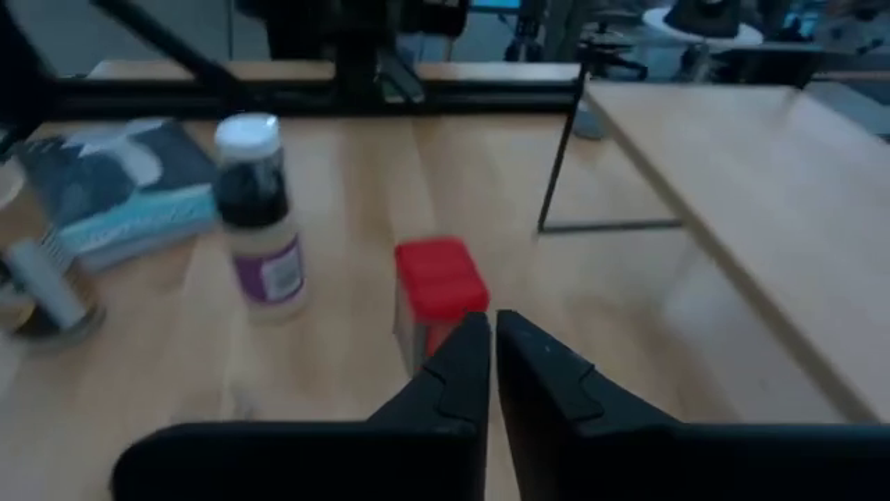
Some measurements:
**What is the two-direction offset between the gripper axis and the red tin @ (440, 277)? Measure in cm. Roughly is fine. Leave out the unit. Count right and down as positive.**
-2, 6

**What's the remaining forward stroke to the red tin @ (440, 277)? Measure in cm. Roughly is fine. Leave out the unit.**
16

